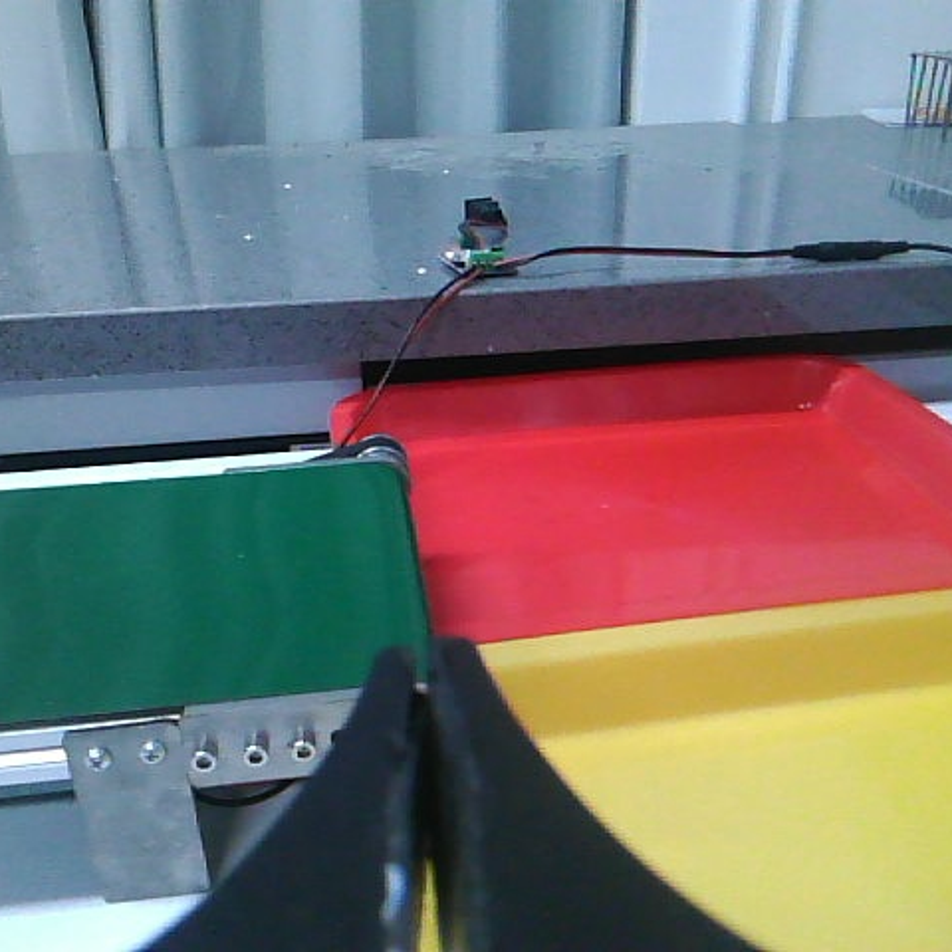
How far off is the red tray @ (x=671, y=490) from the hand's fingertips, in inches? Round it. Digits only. 17
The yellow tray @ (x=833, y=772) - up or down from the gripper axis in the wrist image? down
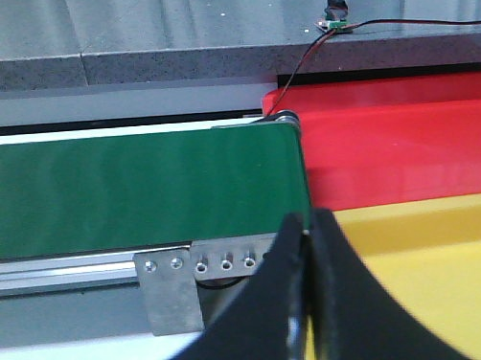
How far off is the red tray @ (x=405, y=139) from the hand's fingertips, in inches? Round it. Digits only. 17
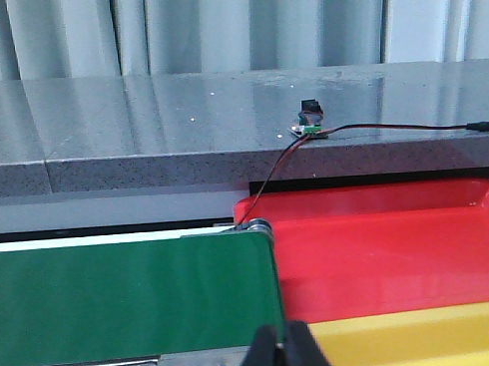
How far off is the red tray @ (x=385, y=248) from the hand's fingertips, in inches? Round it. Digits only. 17
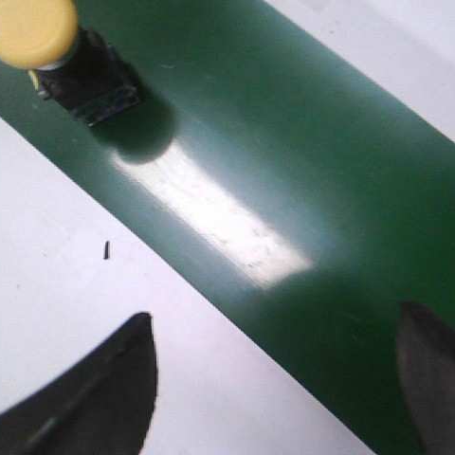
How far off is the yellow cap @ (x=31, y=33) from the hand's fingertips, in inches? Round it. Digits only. 5
